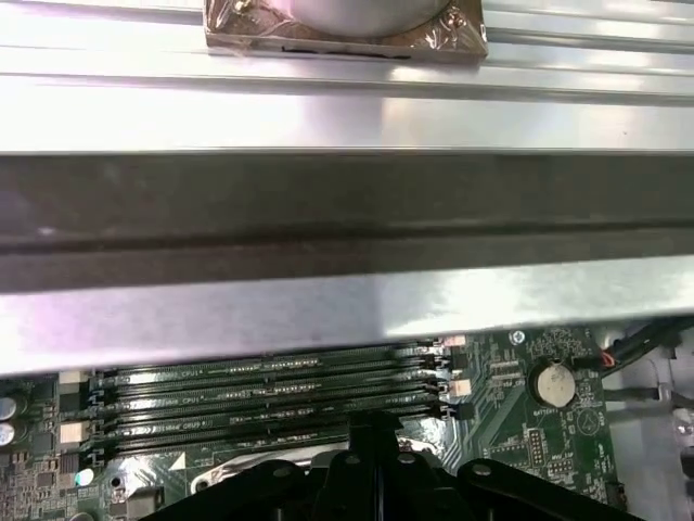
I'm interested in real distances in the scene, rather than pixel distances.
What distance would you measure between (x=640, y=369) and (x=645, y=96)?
6.91 inches

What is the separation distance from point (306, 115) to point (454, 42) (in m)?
0.097

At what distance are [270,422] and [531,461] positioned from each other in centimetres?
12.2

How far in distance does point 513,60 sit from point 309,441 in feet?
0.805

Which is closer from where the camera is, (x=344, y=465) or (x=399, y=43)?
(x=344, y=465)

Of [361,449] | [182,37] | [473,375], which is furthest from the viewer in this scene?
[182,37]

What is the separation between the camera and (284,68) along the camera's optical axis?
0.232m

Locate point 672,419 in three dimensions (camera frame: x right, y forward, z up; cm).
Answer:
(17.8, 23.1, -8.4)

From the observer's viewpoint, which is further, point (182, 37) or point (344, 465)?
point (182, 37)

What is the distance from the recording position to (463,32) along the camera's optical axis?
24.6 cm

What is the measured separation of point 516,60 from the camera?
0.262 meters

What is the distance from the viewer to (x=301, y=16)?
0.226 meters

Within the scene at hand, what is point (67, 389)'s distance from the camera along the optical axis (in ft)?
0.499

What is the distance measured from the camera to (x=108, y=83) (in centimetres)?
21.3

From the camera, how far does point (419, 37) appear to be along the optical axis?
0.240 metres

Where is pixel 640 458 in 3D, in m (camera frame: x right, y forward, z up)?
(0.156, 0.224, -0.102)

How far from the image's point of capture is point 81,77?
210mm
